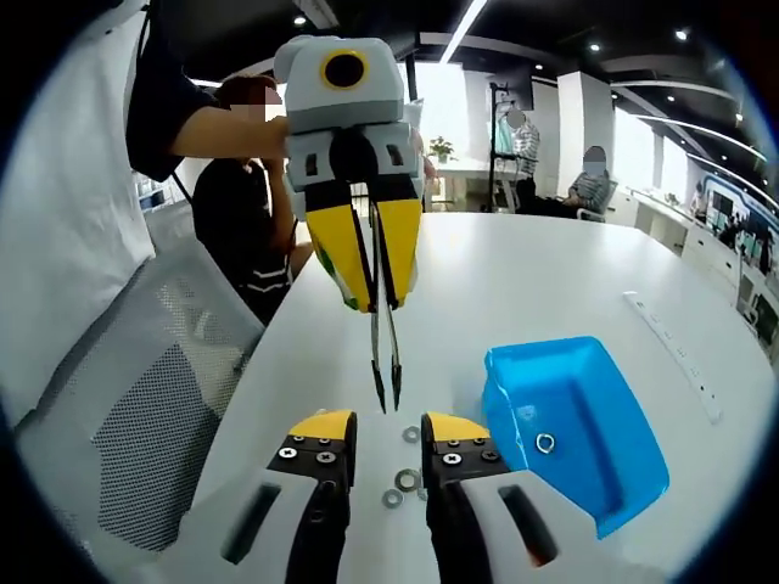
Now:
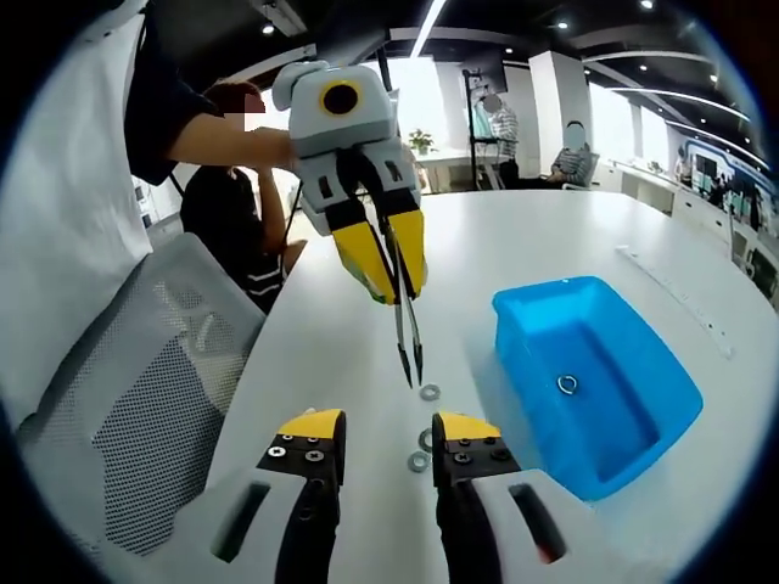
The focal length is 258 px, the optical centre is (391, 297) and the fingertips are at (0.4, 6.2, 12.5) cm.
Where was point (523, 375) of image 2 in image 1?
[504, 430]
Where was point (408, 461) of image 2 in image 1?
[382, 498]
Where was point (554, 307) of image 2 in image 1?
[546, 364]
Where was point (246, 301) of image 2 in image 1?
[246, 311]
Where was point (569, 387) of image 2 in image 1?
[545, 446]
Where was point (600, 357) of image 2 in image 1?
[583, 417]
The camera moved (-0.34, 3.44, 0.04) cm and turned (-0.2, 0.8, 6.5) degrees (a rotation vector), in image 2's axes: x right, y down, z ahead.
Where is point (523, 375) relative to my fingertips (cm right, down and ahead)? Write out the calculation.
In image 1: (504, 430)
Lens distortion: too large to triangulate
Depth ≈ 15.5 cm
Right of the camera ≈ 9.1 cm
Down from the camera ≈ 5.4 cm
Offset = (right, down, depth) − fingertips = (9.1, 5.4, 15.5) − (0.4, 6.2, 12.5) = (8.7, -0.8, 3.0) cm
Between the fingers? no
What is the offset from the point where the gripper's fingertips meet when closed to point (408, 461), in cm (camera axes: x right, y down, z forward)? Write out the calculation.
In image 1: (382, 498)
Lens distortion: too large to triangulate
Depth ≈ 14.3 cm
Right of the camera ≈ 1.1 cm
Down from the camera ≈ 10.7 cm
Offset = (right, down, depth) − fingertips = (1.1, 10.7, 14.3) − (0.4, 6.2, 12.5) = (0.7, 4.5, 1.8) cm
Between the fingers? no
